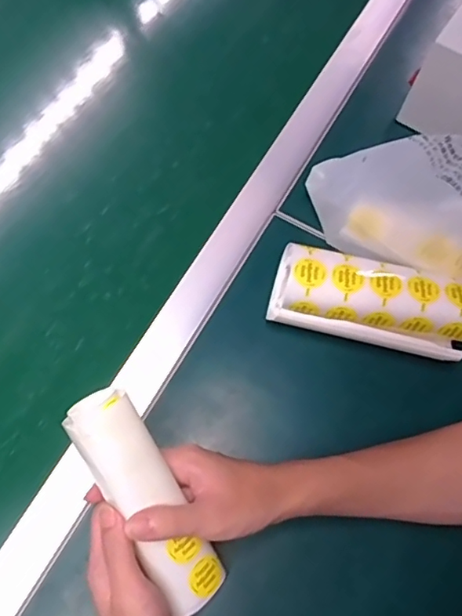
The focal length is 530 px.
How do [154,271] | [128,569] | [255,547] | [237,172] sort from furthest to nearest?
[237,172], [154,271], [255,547], [128,569]

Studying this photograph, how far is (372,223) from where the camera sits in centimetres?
50.0

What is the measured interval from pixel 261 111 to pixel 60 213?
24.6 cm

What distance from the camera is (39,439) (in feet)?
1.460

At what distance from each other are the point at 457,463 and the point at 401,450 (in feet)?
0.129

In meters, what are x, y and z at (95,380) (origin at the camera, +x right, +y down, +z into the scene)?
(-0.124, 0.066, 0.479)

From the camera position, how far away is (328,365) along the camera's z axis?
0.486m

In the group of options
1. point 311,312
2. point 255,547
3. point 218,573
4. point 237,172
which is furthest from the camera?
point 237,172

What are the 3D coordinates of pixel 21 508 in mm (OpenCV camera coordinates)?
(-171, 164, 423)

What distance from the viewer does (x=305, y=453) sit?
18.28 inches

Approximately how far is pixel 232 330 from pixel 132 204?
17.5 cm

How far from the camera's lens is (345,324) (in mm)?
467

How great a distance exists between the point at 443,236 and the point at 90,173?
34.9 cm

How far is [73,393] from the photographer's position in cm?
46.8

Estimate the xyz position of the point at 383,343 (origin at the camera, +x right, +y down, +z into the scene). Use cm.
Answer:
(13.3, 3.2, 47.4)

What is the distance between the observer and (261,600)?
40.9 centimetres

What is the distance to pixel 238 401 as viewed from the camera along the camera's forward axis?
1.542ft

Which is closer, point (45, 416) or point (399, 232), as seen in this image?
point (45, 416)

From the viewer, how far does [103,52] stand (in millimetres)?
1354

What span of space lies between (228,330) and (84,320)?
137 mm

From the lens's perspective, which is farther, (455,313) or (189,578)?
(455,313)

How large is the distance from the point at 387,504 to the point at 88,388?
26.7 centimetres

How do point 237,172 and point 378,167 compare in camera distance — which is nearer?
point 378,167
